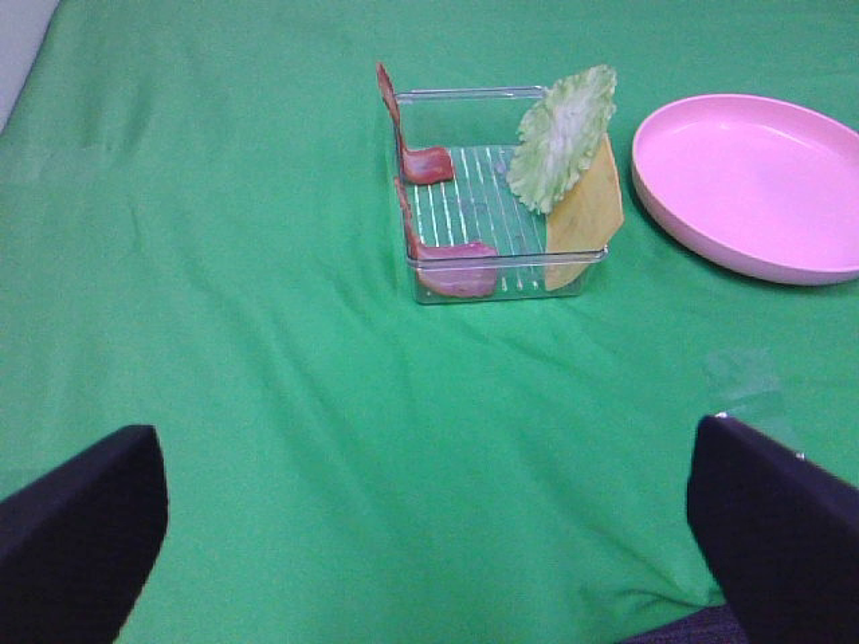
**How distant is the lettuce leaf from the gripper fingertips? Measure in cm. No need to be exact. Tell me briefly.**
43 centimetres away.

